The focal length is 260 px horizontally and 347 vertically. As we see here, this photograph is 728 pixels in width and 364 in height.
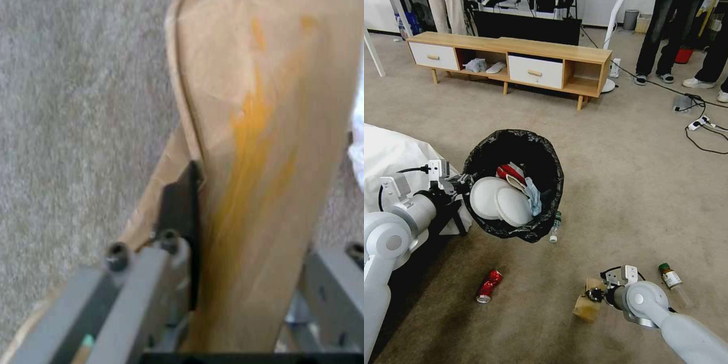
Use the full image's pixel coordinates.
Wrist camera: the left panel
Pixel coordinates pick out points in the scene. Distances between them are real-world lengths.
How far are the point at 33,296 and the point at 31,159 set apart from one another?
4.06 inches

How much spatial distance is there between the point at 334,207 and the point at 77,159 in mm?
209

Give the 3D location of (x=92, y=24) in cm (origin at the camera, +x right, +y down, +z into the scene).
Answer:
(-7.4, -9.9, 22.2)

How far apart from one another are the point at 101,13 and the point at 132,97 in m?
0.060

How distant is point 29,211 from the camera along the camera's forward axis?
262 mm

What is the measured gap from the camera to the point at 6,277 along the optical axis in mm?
280

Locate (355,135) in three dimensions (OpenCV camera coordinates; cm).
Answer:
(10.0, -2.0, 14.4)

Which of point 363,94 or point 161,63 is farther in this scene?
point 161,63

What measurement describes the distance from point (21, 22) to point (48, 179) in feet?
0.368

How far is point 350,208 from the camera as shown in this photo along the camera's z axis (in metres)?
0.163

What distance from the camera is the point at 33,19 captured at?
24.4 cm

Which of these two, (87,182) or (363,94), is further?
(87,182)

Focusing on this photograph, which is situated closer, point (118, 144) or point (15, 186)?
point (118, 144)

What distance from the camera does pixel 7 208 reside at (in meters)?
0.273

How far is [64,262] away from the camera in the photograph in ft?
0.822

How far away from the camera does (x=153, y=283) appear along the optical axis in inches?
2.81

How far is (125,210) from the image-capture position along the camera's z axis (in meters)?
0.224
